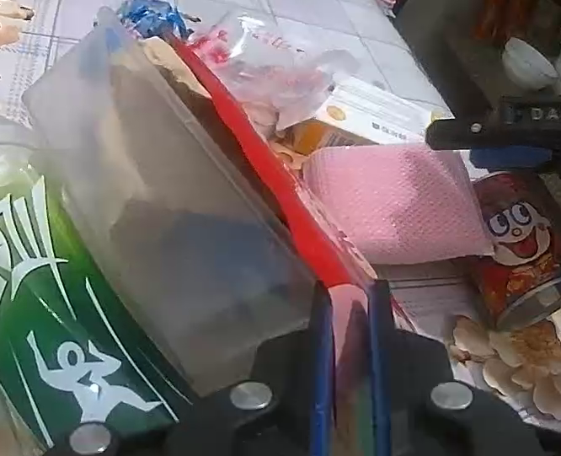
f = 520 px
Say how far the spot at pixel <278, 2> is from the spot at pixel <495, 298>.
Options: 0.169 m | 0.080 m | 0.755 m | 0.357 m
0.357 m
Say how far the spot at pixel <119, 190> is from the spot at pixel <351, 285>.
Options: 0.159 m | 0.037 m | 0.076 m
0.076 m
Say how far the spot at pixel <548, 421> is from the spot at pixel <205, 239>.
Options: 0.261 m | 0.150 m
0.261 m
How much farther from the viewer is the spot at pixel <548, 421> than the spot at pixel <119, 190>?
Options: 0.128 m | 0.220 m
0.128 m
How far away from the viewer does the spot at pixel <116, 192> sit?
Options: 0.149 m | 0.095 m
0.149 m
